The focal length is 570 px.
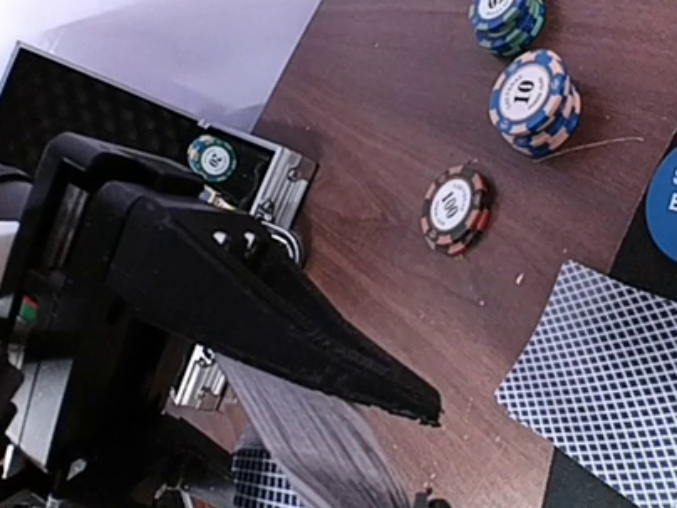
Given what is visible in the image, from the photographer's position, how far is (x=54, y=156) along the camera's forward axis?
0.367 feet

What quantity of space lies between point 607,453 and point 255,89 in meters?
0.511

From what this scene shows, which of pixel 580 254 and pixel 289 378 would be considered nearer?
pixel 289 378

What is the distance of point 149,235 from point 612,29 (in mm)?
218

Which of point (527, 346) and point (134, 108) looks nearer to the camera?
point (527, 346)

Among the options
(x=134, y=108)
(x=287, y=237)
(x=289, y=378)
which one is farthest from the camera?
(x=134, y=108)

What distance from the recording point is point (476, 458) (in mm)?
220

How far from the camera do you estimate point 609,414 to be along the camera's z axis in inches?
6.87

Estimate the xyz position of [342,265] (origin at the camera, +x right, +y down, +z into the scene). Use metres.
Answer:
(0.003, 0.007, 0.339)

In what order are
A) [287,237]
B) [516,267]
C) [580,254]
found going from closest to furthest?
1. [580,254]
2. [516,267]
3. [287,237]

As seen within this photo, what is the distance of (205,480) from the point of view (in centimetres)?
15.5

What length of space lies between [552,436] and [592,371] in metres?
0.027

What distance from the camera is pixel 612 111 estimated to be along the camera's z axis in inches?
8.36

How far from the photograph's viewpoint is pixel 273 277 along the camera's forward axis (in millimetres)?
152

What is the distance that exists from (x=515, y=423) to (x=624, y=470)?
0.054 meters

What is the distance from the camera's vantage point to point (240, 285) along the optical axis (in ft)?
0.360

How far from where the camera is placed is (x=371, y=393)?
122 millimetres

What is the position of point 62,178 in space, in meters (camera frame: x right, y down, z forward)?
(-0.060, -0.016, 0.114)

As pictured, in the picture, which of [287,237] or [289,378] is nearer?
[289,378]

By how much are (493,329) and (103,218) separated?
17.3 cm

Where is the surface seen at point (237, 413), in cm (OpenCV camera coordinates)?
(-7.3, 11.4, 39.5)

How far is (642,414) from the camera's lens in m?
0.165

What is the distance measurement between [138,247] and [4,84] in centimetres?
44.6
